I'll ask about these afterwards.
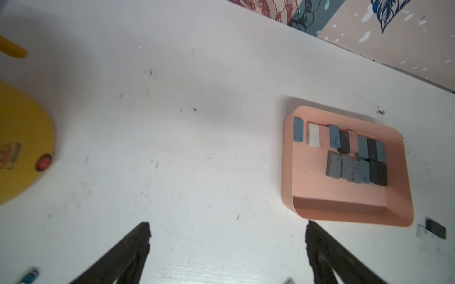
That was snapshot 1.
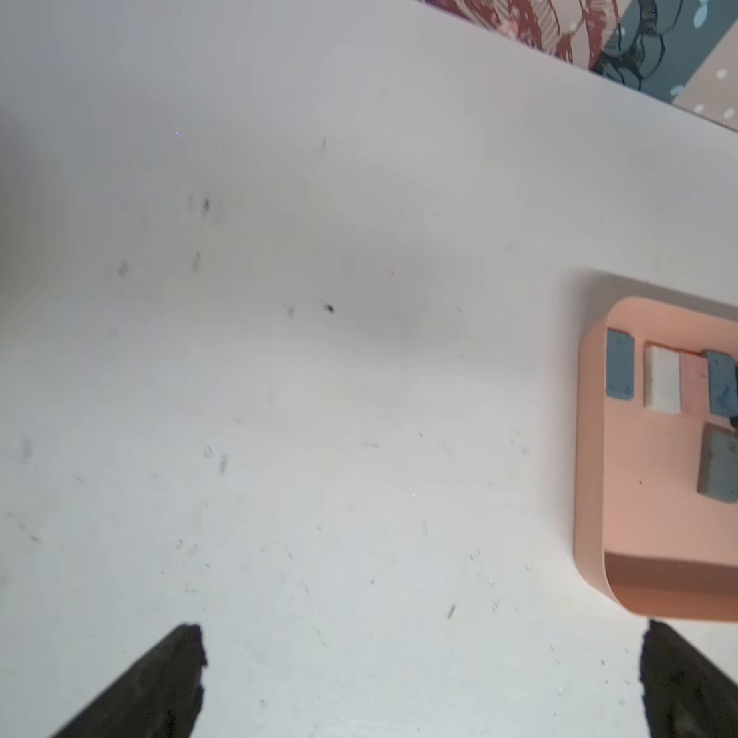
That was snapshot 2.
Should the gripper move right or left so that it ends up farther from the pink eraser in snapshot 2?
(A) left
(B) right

A

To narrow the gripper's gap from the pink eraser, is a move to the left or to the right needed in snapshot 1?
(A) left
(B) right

B

